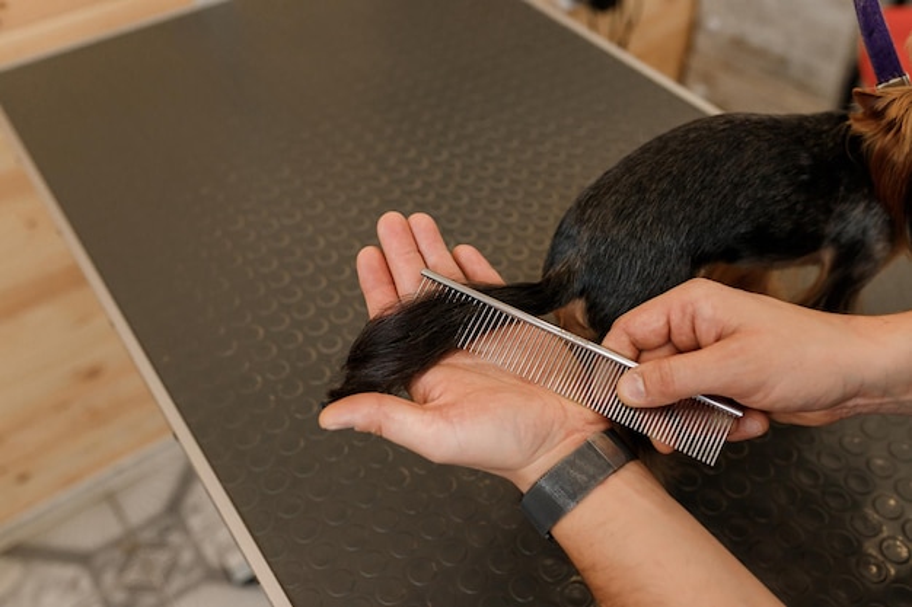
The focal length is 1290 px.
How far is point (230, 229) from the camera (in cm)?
87.0
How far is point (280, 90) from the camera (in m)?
0.976
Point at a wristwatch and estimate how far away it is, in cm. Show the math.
Location: (574, 479)
Endpoints: (529, 518), (621, 438)
Apparent size = √((621 - 529)² + (518 - 438)²) = 122 px
Actual size ≈ 6.3 cm
Distance from the camera = focal length · actual size / apparent size = 1290 · 6.3 / 122 = 66.6 cm
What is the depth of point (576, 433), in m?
0.682
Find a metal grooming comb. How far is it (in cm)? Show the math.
Location: (579, 371)
Endpoints: (418, 290), (721, 444)
Apparent size = √((721 - 418)² + (444 - 290)²) = 340 px
Actual size ≈ 18.0 cm
Distance from the camera = focal length · actual size / apparent size = 1290 · 18.0 / 340 = 68.3 cm
